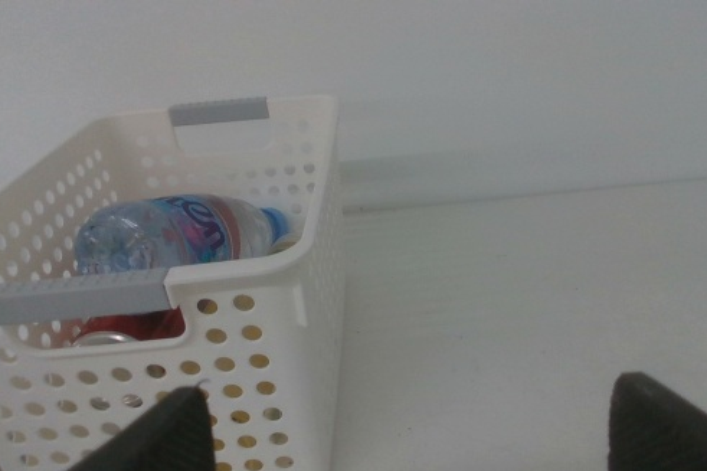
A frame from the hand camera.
Operator: Looking down from my wrist, is the bottle at <185, 229> off to my left?
(A) No (B) Yes
Robot: B
Operator: how much further does the gripper need to advance to be level with the blue cap
(A) 10.1 in (B) 14.7 in (C) 21.3 in
Robot: B
Operator: how far ahead of the gripper tips is the bottle at <185, 229> along its axis
(A) 10.0 in (B) 5.3 in
Robot: A
Operator: Which direction and how far sideways to align the fingertips with the blue cap?
(A) 3.6 in to the left (B) 3.6 in to the right
Robot: A
